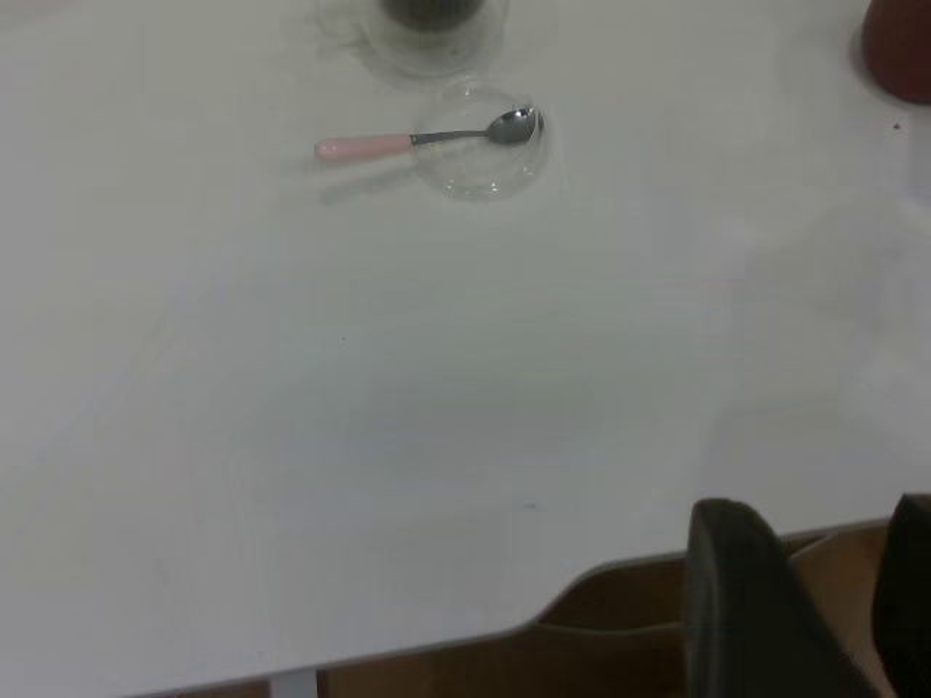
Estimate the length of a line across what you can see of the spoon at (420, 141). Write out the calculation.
Real size ≈ 14.1 cm
Endpoints: (319, 158), (535, 123)
Size in pixels = sqrt((535 - 319)^2 + (158 - 123)^2) = 219 px
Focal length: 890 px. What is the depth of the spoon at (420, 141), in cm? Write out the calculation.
Distance = focal length * real size / size in pixels = 890 * 14.1 / 219 = 57.3 cm
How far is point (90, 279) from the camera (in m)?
0.55
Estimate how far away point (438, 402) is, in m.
0.50
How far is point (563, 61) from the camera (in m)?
0.60
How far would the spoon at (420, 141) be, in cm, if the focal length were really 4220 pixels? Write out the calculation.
Distance = focal length * real size / size in pixels = 4220 * 14.1 / 219 = 271.7 cm
